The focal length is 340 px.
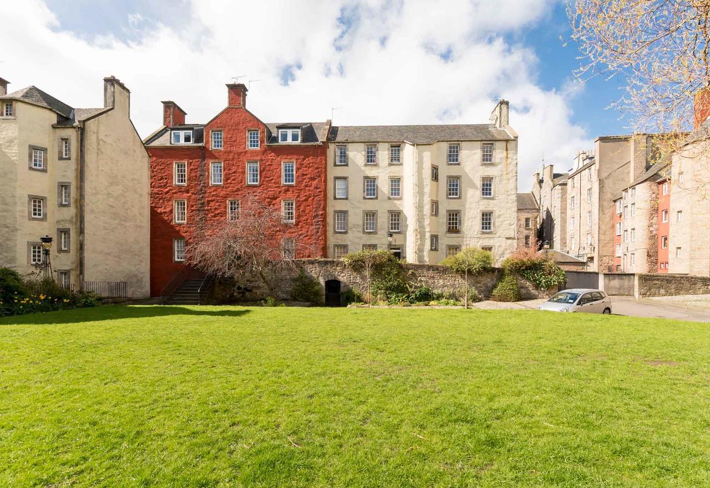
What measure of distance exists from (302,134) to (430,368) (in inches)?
1042

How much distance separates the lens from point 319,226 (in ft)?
96.0

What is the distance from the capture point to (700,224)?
2836 centimetres

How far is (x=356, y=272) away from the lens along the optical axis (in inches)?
959

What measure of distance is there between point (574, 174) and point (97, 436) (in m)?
55.9

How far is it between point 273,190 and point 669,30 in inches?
1043

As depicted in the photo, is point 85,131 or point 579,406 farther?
point 85,131

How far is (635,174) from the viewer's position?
37438 millimetres

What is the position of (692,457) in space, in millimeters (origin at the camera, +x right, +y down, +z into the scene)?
(3972, 2513, 4031)

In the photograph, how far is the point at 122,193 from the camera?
82.5ft

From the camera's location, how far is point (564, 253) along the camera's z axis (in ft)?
139

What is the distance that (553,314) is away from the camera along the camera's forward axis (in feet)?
50.1

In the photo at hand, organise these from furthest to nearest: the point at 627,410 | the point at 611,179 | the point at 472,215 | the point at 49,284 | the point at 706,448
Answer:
the point at 611,179
the point at 472,215
the point at 49,284
the point at 627,410
the point at 706,448

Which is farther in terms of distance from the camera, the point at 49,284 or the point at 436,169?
the point at 436,169

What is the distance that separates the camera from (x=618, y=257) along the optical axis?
39.3 metres

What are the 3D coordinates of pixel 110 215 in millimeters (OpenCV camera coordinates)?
(-17139, -2023, 24031)

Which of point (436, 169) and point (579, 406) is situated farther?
point (436, 169)

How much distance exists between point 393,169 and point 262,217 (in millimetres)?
13440

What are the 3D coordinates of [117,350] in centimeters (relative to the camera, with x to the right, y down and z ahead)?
(-568, 256, 820)

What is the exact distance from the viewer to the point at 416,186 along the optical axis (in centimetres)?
2948

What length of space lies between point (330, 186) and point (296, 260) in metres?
8.87

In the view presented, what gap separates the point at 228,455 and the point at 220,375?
9.02 ft

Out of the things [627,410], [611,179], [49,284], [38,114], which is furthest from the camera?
[611,179]
